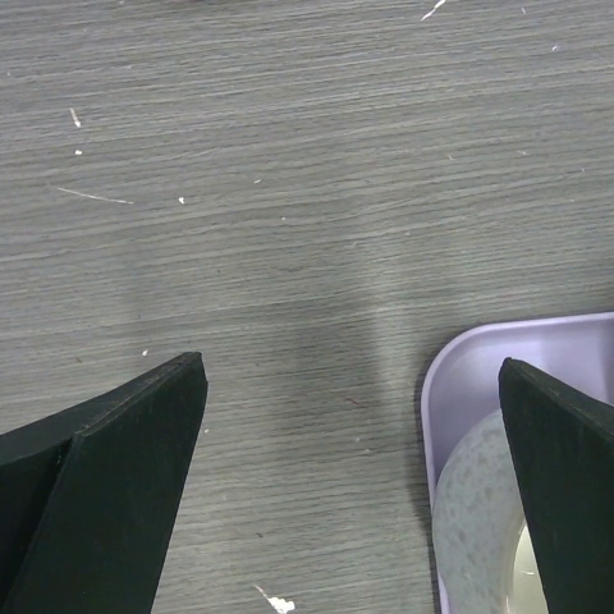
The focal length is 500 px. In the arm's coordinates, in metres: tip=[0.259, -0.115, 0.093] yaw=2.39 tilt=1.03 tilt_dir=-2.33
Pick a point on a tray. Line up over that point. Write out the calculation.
Tray: pixel (604, 354)
Spot straight below the gripper: (348, 373)
Gap right in the image: about 0.115 m
Gap up in the image: about 0.009 m
Image right, in the arm's axes = (cos(yaw), sin(yaw)) = (cos(2.39), sin(2.39)) = (-0.731, 0.683)
Image up, in the arm's axes = (-sin(yaw), cos(yaw)) = (-0.683, -0.731)
Move = gap right * image right + gap up * image up = 0.115 * (-0.731, 0.683) + 0.009 * (-0.683, -0.731) = (-0.090, 0.072) m
Goal = tip + move = (0.259, -0.115) + (-0.090, 0.072) = (0.169, -0.043) m
Length of the move = sqrt((-0.090)^2 + 0.072^2) = 0.115 m
Lined up to begin with (within 0.02 m)? 0.115 >= 0.02, so no
